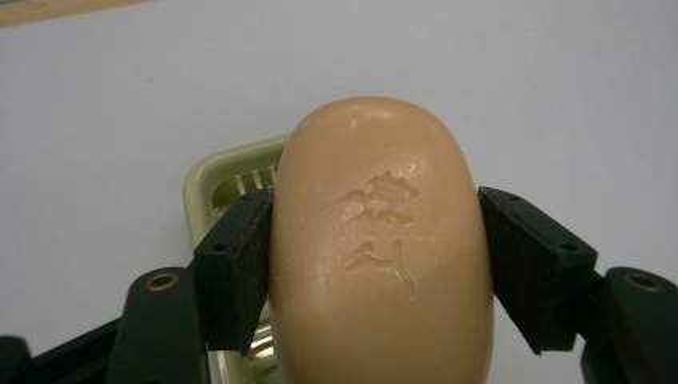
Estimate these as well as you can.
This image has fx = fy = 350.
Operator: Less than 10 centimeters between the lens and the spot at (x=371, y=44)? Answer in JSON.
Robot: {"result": false}
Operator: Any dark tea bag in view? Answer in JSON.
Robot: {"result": false}
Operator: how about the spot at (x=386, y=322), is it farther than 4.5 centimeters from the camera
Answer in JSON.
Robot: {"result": true}
